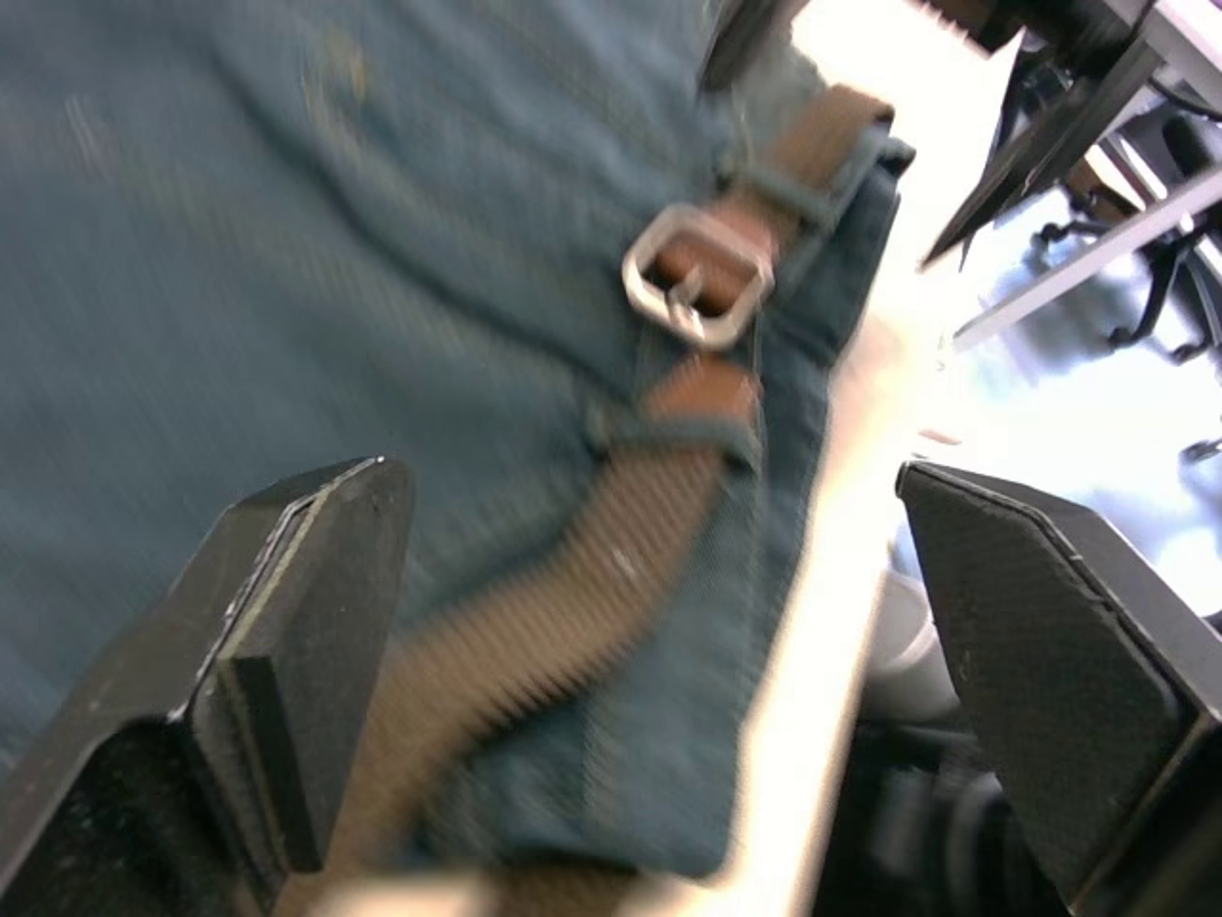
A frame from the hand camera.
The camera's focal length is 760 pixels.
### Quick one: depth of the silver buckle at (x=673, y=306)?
Approximately 21.5 centimeters

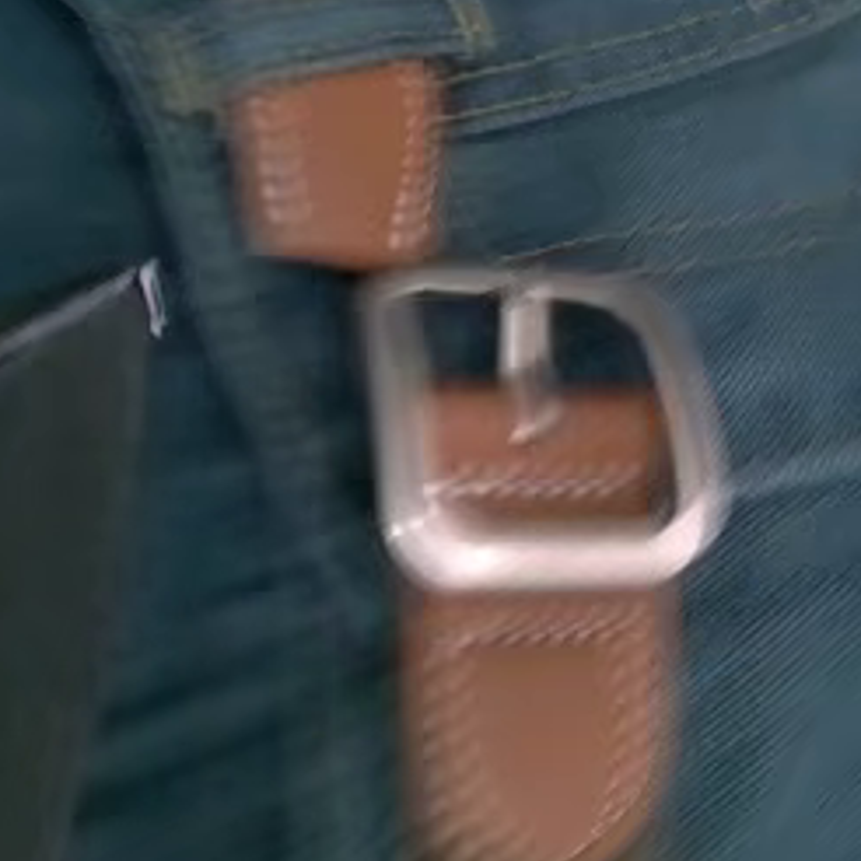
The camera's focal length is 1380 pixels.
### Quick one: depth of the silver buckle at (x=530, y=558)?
Approximately 13.7 centimeters

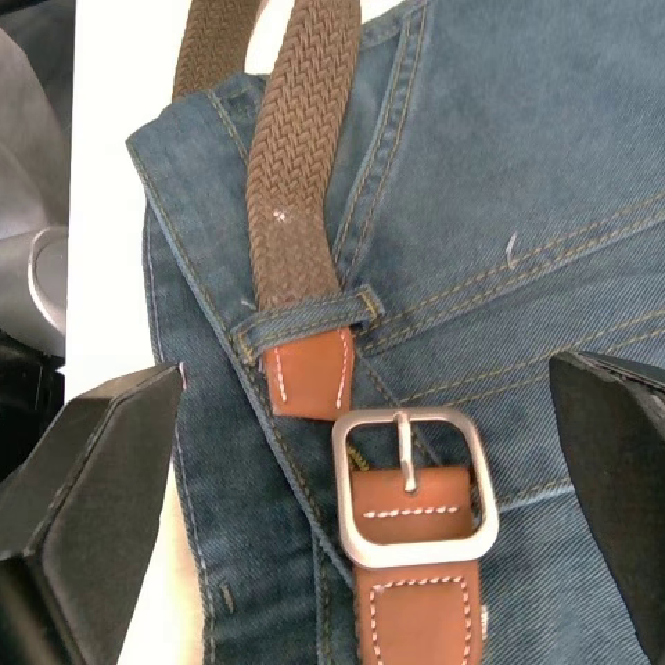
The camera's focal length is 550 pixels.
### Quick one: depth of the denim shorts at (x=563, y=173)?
Approximately 15.9 centimeters

